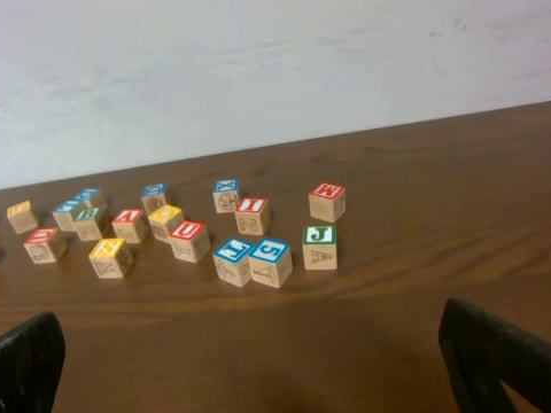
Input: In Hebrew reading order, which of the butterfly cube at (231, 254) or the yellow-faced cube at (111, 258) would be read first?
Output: The butterfly cube.
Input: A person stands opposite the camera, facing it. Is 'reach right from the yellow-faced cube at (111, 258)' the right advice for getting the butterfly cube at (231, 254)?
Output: No.
